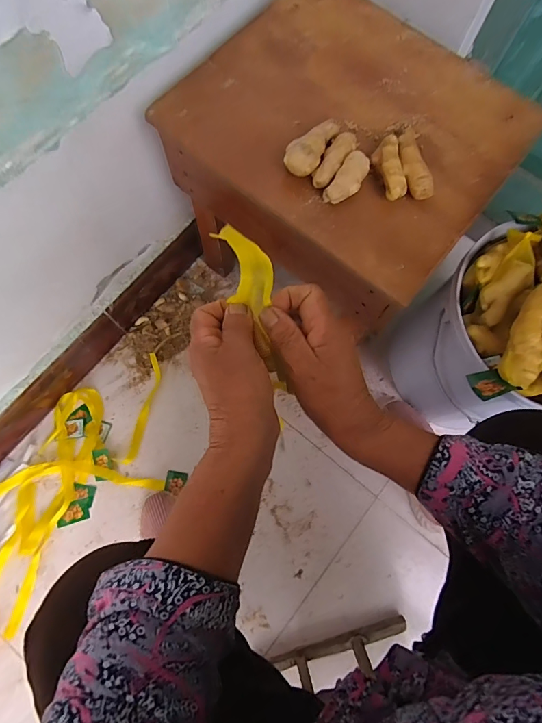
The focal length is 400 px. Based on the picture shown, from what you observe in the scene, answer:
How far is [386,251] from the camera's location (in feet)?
1.49

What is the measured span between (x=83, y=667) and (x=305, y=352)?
0.757 ft

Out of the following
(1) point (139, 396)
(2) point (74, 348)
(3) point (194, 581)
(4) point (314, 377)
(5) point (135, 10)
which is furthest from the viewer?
(1) point (139, 396)

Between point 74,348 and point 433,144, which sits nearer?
point 433,144

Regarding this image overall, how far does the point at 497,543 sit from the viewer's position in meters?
0.27

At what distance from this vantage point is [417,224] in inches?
18.38

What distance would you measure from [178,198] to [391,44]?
39.7 cm

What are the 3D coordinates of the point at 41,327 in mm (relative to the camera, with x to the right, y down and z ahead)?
(-367, -54, 632)

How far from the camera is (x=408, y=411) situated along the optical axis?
745mm

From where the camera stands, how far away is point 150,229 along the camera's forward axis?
0.69 metres

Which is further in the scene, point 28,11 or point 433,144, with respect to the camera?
point 433,144

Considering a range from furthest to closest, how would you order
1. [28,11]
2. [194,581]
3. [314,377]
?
1. [28,11]
2. [314,377]
3. [194,581]

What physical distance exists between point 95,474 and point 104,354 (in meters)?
0.24

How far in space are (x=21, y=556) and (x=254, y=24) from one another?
0.96 m

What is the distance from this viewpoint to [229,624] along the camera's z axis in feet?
0.83

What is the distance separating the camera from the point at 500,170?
494 millimetres

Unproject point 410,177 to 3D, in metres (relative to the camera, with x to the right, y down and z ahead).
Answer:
(0.164, -0.216, 0.464)

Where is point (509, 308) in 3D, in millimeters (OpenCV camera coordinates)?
(320, -71, 531)

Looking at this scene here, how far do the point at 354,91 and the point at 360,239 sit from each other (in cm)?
23.4

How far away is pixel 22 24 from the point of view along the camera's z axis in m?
0.36

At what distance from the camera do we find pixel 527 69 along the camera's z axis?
0.72 m

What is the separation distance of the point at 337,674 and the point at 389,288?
25.94 inches
